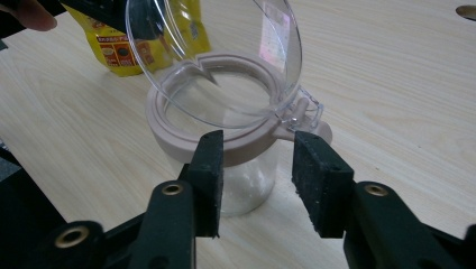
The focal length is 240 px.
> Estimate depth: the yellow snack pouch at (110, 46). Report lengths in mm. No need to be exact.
274
